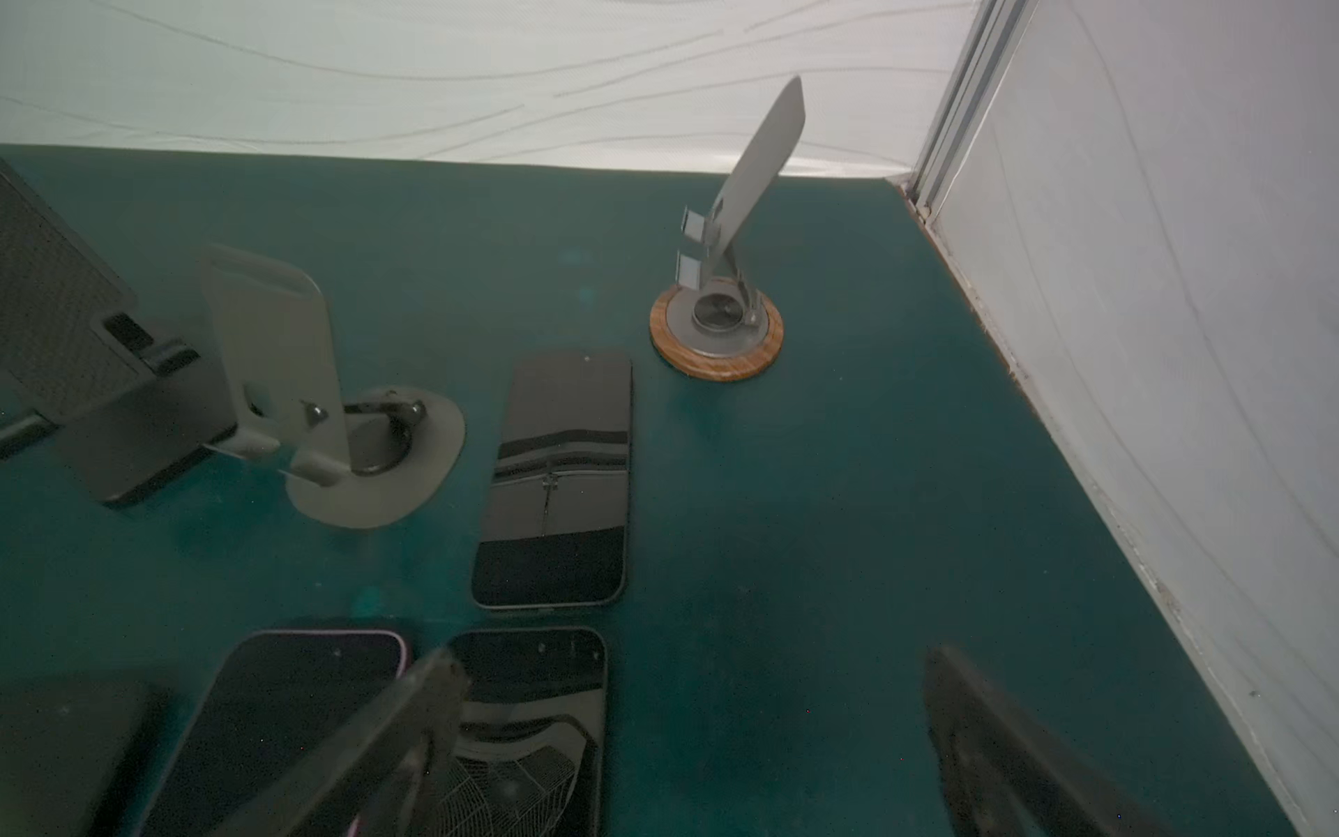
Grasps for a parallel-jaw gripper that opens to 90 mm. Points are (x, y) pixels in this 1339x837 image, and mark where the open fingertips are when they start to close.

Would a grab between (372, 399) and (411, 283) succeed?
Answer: No

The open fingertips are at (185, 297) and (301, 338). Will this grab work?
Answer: No

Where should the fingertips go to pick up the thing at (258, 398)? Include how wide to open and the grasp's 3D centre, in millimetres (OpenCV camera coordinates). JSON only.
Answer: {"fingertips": [[221, 386], [368, 298]], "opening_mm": 59, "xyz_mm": [-155, -25, 188]}

